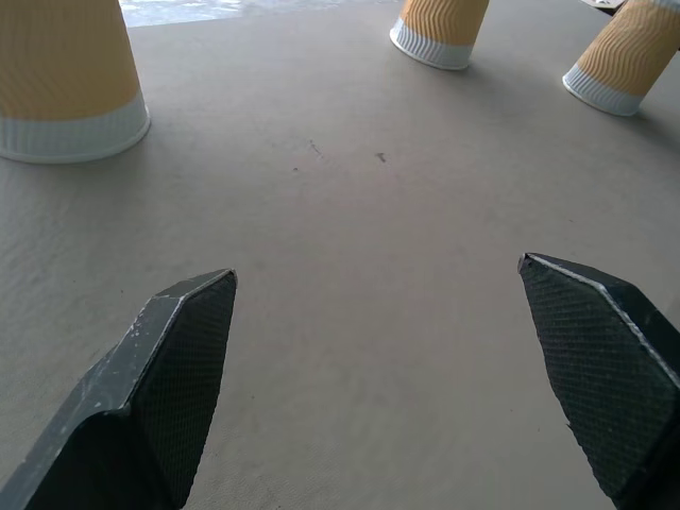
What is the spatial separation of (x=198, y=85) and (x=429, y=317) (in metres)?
0.182

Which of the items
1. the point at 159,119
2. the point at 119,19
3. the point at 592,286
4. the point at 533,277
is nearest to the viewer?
the point at 592,286

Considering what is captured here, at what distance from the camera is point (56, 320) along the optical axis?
0.131 metres

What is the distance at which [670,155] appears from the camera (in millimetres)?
330

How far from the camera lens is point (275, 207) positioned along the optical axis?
188 millimetres

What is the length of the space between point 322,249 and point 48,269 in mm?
100

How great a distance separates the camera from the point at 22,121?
6.52 inches

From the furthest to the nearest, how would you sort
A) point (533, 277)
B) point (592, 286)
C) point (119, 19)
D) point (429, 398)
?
point (119, 19) > point (429, 398) > point (533, 277) > point (592, 286)

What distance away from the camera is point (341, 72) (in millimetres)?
289

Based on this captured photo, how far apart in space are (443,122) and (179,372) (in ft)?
0.835

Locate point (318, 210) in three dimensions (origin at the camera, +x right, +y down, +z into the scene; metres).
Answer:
(-0.010, -0.022, 0.194)

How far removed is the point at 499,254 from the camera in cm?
20.4

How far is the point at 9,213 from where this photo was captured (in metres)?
0.153

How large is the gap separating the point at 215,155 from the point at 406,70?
7.32 inches

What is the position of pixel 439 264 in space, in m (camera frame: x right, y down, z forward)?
(0.045, 0.003, 0.190)

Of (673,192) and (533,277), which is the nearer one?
(533,277)

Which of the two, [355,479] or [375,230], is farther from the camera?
[375,230]

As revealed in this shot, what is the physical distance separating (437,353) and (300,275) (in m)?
0.061

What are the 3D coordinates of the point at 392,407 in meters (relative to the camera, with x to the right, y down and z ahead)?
(0.018, 0.050, 0.140)

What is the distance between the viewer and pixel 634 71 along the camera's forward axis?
33.8cm

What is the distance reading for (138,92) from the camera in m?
0.193

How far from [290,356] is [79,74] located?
13.7 cm

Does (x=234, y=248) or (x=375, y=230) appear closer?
(x=234, y=248)
